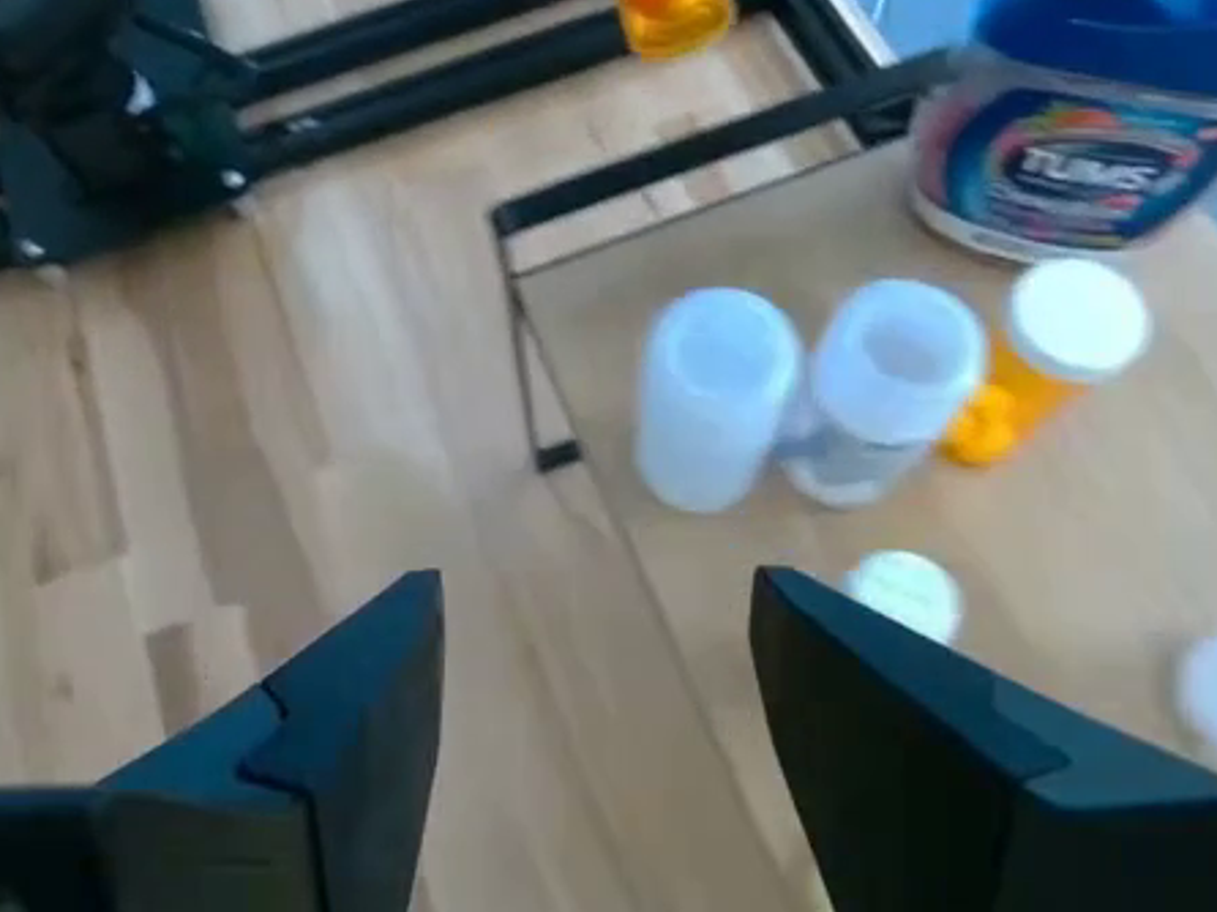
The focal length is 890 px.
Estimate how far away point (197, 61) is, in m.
0.45
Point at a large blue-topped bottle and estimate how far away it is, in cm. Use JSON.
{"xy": [1139, 58], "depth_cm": 18.5}
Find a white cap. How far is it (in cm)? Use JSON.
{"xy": [1076, 309], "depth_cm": 18.1}
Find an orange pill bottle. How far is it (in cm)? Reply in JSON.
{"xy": [683, 12], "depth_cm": 17.7}
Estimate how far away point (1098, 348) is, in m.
0.18
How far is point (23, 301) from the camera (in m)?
0.46
